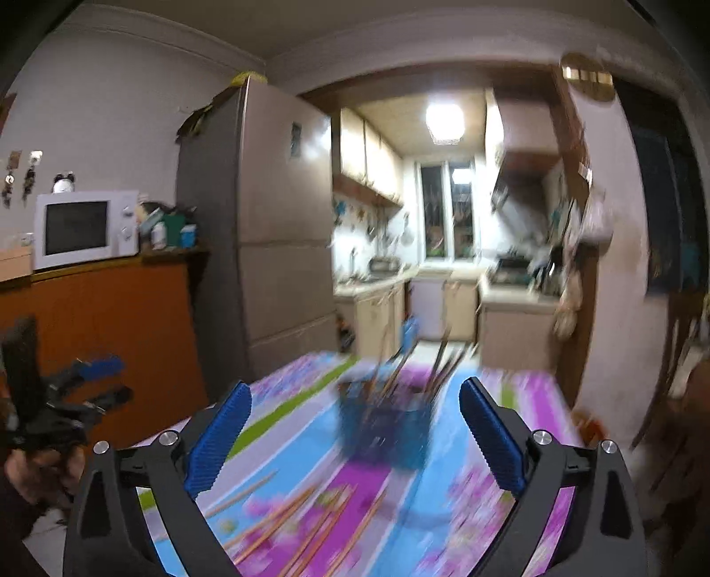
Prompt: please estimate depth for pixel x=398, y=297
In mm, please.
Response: 2624

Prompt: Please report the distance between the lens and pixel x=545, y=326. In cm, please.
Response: 127

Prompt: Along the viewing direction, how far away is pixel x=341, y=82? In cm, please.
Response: 125

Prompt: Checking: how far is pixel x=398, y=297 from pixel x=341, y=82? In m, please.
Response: 1.94

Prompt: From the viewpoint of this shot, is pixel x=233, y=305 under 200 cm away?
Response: Yes.

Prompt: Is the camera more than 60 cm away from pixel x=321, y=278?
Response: Yes.

